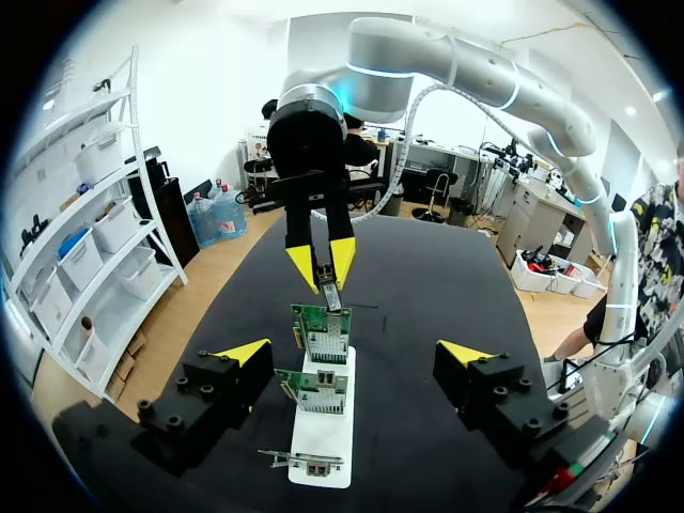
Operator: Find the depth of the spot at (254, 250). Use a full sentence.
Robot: The distance from the camera to the spot at (254, 250) is 0.54 m.
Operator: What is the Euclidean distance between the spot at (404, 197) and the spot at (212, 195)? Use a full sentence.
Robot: distance from the spot at (404, 197) to the spot at (212, 195) is roughly 2.14 m
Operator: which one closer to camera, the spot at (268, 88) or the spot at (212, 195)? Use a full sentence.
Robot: Out of the spot at (268, 88) and the spot at (212, 195), closest to the camera is the spot at (212, 195).
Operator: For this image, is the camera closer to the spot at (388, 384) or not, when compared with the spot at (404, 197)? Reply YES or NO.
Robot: YES.
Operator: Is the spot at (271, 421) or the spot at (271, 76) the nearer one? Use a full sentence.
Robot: Weighing the spot at (271, 421) against the spot at (271, 76) for camera distance, the nearer is the spot at (271, 421).
